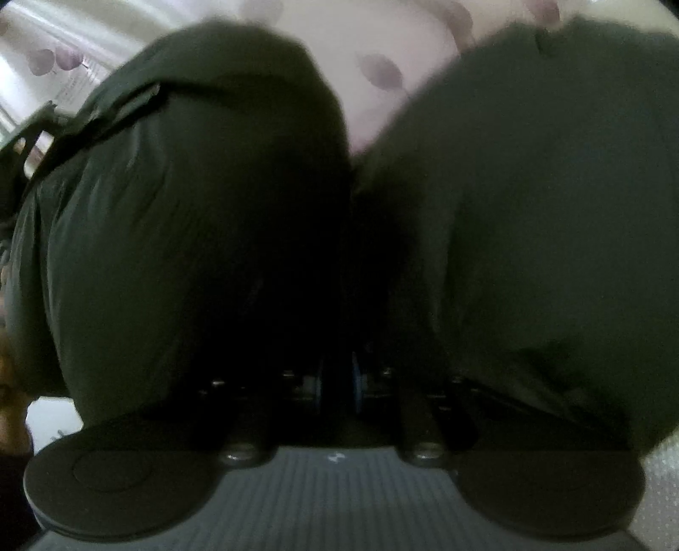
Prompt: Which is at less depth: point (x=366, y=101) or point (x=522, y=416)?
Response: Point (x=522, y=416).

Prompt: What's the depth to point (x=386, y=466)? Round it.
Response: ~5cm.

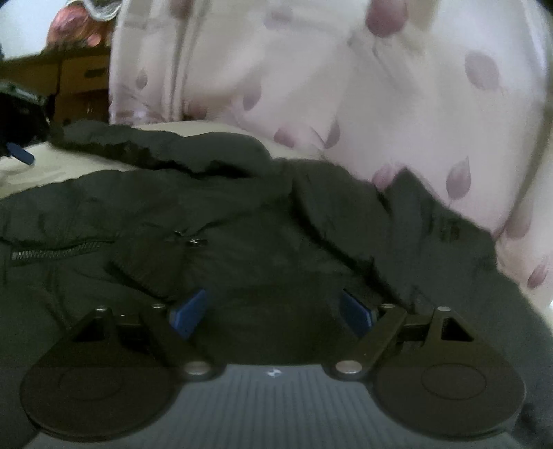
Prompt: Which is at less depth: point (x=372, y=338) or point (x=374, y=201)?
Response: Point (x=372, y=338).

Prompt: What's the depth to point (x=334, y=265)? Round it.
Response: ~20cm.

